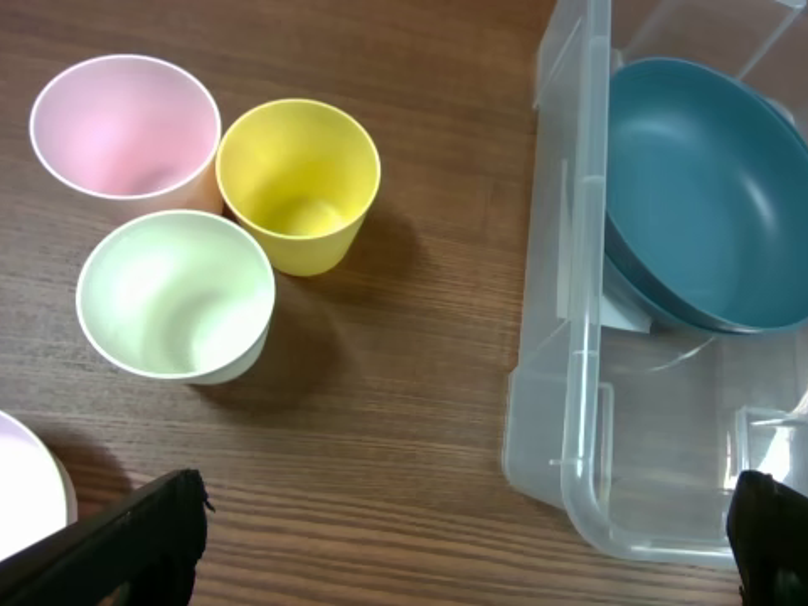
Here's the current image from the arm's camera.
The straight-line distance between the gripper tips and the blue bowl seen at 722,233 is 37.5 cm.
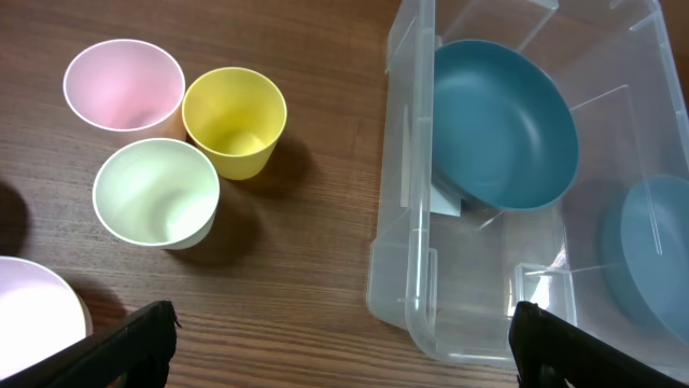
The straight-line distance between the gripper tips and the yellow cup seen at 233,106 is 26.4 cm.
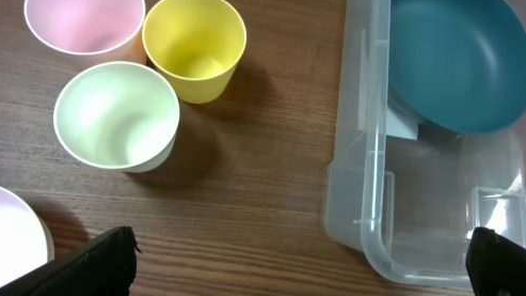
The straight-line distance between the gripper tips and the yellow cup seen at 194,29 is 26.4 cm.
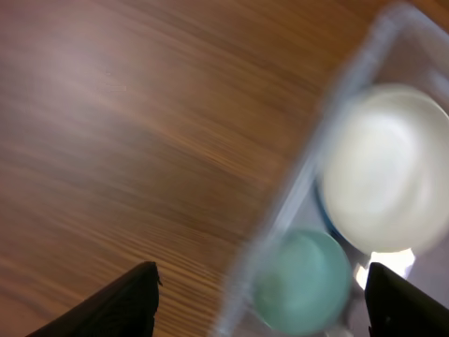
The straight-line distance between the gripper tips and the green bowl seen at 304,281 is 33.9 cm.
